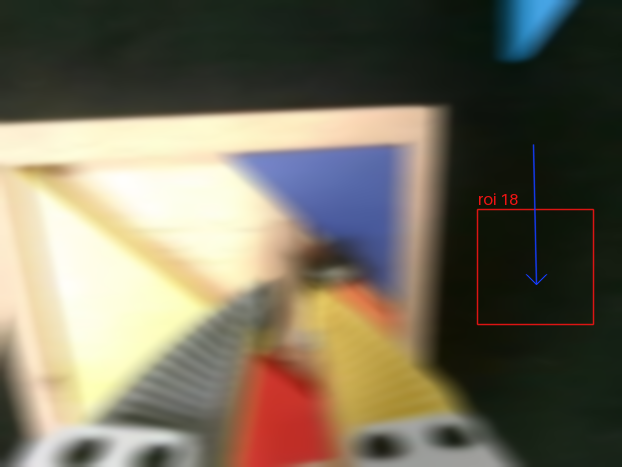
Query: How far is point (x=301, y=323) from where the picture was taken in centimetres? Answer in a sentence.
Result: The distance from the camera to point (x=301, y=323) is 12.4 cm.
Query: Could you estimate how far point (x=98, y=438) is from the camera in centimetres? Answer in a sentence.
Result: Point (x=98, y=438) lies at roughly 7.0 cm from the camera.
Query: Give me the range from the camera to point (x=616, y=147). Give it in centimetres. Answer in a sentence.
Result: The distance between the lens and point (x=616, y=147) is 13.7 cm.
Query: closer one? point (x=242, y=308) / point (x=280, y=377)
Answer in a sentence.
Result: Between point (x=280, y=377) and point (x=242, y=308), the nearer to the camera turns out to be point (x=242, y=308).
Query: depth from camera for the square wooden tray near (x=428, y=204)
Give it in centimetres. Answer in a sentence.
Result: The estimated depth of the square wooden tray near (x=428, y=204) from the camera is 13.1 cm.
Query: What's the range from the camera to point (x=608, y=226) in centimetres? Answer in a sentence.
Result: By my estimate, point (x=608, y=226) is 14.4 cm from the camera.
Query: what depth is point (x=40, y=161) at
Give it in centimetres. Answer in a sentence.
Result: The distance from the camera to point (x=40, y=161) is 11.4 cm.
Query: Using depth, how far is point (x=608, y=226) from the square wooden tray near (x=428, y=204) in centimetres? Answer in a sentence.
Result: The real-world distance between point (x=608, y=226) and the square wooden tray near (x=428, y=204) is approximately 6.4 cm.
